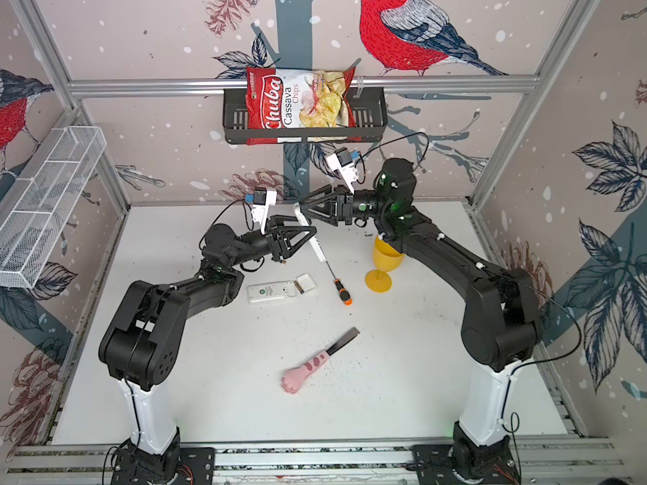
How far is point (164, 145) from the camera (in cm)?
110.5
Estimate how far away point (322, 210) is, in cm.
80.9
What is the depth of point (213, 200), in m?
1.273
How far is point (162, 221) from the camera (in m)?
1.207
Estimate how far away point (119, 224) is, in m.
1.254
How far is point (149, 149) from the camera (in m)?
1.120
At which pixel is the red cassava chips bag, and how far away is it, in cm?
(284, 106), 88.8 cm
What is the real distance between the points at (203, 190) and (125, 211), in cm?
28.1
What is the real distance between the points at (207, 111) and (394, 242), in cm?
62.9
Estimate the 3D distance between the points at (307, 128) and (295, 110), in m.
0.052
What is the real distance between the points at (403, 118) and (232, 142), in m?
0.496
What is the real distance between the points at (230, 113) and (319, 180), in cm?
39.4
